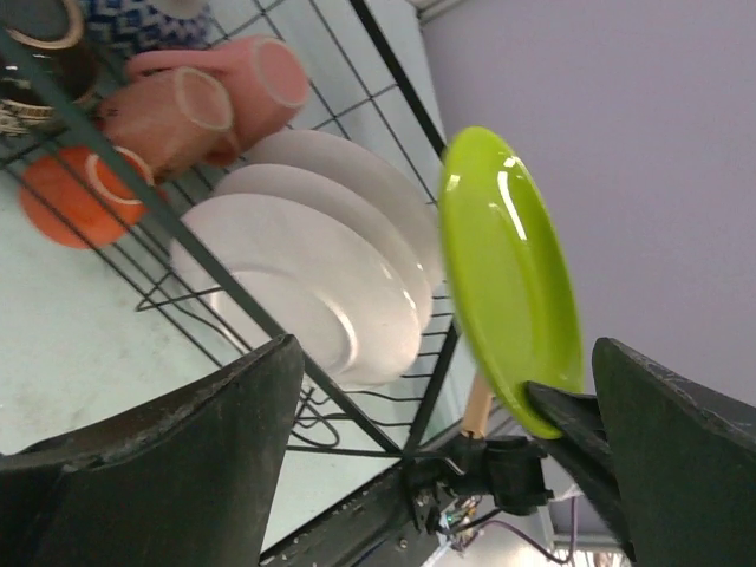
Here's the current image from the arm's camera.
Q1. Of the orange cup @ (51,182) and the blue patterned bowl @ (135,26), which is closer to the fingertips on the gripper?
Options: the orange cup | the blue patterned bowl
A1. the orange cup

Q2. Hey, in this wrist-cam shot, is the green plate @ (507,272) down or up from the blue patterned bowl @ (135,26)?
Options: down | up
A2. down

Q3. Given the green plate @ (507,272), is the orange cup left or right of it in the image?
Options: right | left
A3. left

Q4. Along the gripper's pointing axis, does a displacement of 20 centimeters leave the fingertips short of the plane level with the green plate @ (507,272)?
Options: Yes | No
A4. No

